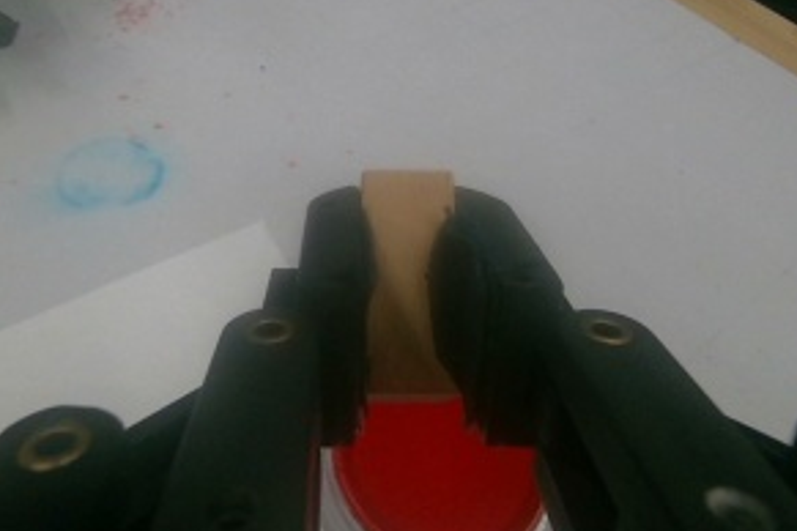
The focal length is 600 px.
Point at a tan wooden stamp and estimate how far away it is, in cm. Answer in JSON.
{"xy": [406, 264], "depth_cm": 9.8}
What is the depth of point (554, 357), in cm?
7.2
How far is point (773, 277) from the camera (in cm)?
27.4
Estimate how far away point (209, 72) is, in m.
0.329
